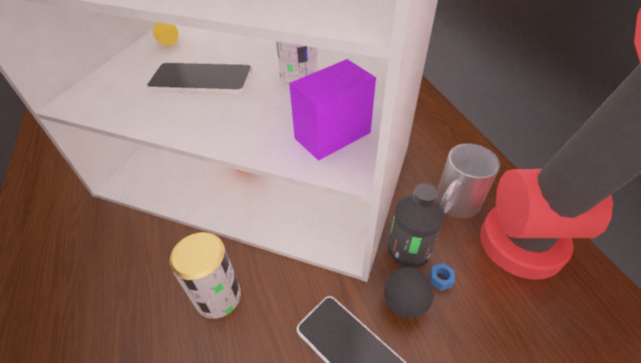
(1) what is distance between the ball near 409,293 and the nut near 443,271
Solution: Around 0.106 meters.
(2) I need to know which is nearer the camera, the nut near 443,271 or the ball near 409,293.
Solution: The ball.
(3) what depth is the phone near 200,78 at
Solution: Around 0.578 meters.
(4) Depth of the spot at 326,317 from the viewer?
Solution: Around 0.513 meters.
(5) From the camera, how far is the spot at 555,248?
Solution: Around 0.548 meters.
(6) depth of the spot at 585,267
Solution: Around 0.565 meters.
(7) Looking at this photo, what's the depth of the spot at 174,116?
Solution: Around 0.528 meters.
